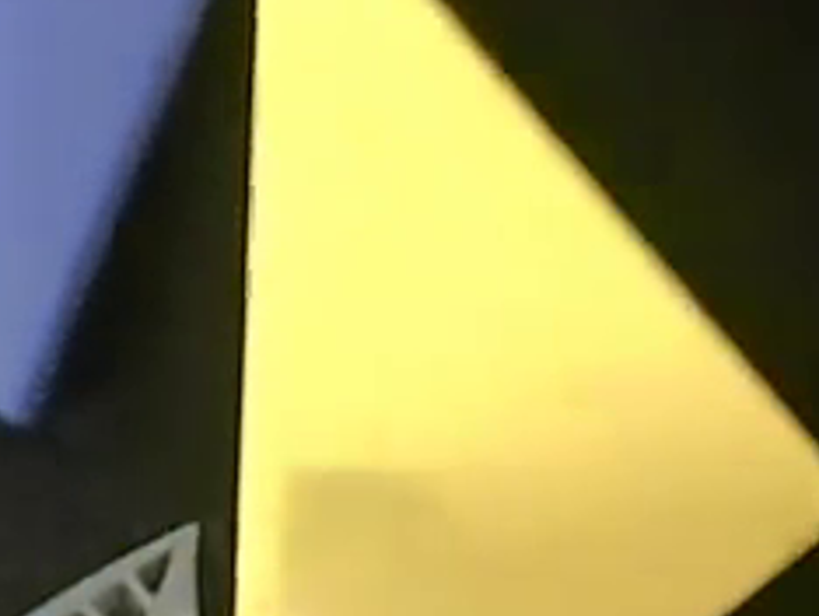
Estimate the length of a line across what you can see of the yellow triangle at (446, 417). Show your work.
Actual size ≈ 4.6 cm
Edges: (242, 410), (801, 431)
Size in pixels = √((801 − 242)² + (431 − 410)²) = 559 px
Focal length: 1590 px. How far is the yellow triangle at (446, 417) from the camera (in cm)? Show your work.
Depth = focal length × actual size ÷ size in pixels = 1590 × 4.6 ÷ 559 = 13.1 cm
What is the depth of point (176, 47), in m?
0.129
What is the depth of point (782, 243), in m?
0.133
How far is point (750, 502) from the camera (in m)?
0.130
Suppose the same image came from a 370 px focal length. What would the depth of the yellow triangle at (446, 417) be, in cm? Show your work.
Depth = focal length × actual size ÷ size in pixels = 370 × 4.6 ÷ 559 = 3.0 cm
